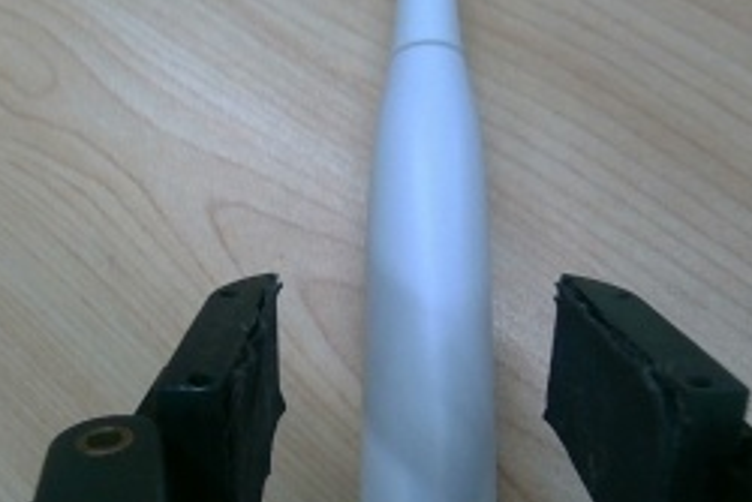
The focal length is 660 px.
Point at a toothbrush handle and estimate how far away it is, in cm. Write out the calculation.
Position in the image: (431, 374)
Opposite edges: (368, 282), (488, 282)
Apparent size = 488 - 368 = 120 px
Physical size ~ 2.3 cm
Distance from the camera = focal length * physical size / apparent size = 660 * 2.3 / 120 = 12.6 cm
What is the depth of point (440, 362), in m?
0.117
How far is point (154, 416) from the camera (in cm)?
7.2
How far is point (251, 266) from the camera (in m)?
0.147
